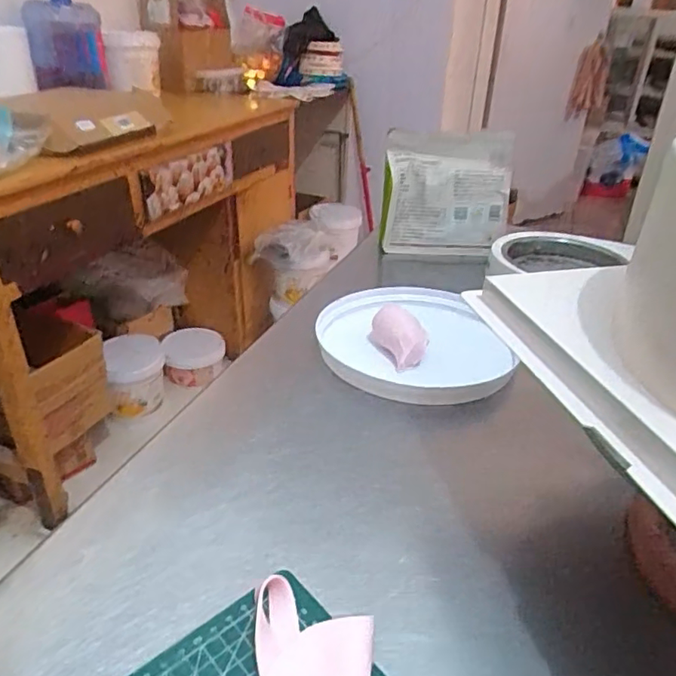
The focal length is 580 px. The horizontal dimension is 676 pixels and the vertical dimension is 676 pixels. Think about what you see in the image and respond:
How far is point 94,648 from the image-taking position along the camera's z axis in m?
0.311

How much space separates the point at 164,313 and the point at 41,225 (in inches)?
30.13

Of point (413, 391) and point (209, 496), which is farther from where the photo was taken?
point (413, 391)

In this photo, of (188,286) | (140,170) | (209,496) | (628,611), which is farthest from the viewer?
(188,286)

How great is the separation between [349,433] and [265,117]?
5.178 feet

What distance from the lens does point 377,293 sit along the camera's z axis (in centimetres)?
67.6

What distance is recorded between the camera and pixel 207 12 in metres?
1.671

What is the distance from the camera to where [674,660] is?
33.1 cm

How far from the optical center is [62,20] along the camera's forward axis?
133.2cm

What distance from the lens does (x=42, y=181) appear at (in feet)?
3.534

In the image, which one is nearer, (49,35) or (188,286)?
(49,35)

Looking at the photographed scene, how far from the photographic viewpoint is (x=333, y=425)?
0.495 meters

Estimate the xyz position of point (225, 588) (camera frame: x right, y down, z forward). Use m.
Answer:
(-0.067, 0.150, 0.345)

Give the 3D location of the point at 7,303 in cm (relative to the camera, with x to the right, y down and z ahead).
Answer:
(-59.5, -6.2, 104.0)

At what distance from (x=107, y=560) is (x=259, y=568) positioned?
9.7 cm

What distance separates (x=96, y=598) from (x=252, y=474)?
5.25 inches

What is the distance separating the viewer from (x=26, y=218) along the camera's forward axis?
1.109 m

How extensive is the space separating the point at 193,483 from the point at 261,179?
1.455 metres

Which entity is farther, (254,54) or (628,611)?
(254,54)

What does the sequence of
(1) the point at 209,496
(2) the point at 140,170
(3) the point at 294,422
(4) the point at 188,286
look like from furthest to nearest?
(4) the point at 188,286
(2) the point at 140,170
(3) the point at 294,422
(1) the point at 209,496

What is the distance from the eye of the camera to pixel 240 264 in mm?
1859

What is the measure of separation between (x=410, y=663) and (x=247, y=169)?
1.628 m

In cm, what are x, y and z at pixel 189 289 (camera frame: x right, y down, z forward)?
(-47.4, -15.6, 184.5)
